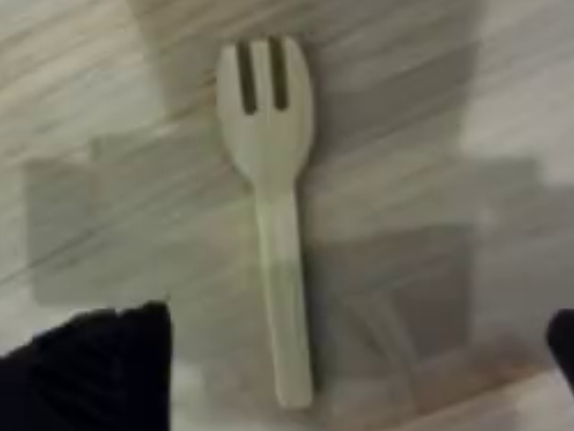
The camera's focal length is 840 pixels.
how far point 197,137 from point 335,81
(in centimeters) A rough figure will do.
4 centimeters.
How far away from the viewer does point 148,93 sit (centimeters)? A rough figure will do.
23 centimeters.
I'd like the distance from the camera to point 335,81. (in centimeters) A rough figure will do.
23 centimeters.
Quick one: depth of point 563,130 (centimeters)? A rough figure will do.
24 centimeters.
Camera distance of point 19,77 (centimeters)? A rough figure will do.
22 centimeters.
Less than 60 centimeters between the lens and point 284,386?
Yes.
